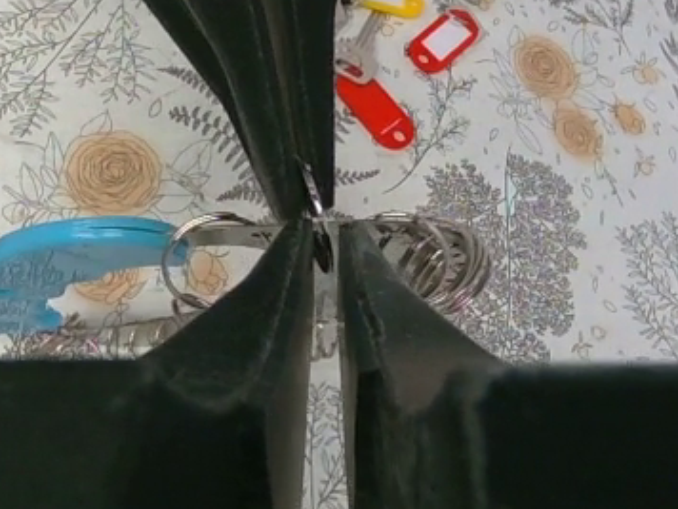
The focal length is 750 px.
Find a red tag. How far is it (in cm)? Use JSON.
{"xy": [370, 101], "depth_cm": 36.2}
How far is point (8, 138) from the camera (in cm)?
30.4
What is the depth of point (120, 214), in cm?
30.5
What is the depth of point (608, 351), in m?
0.345
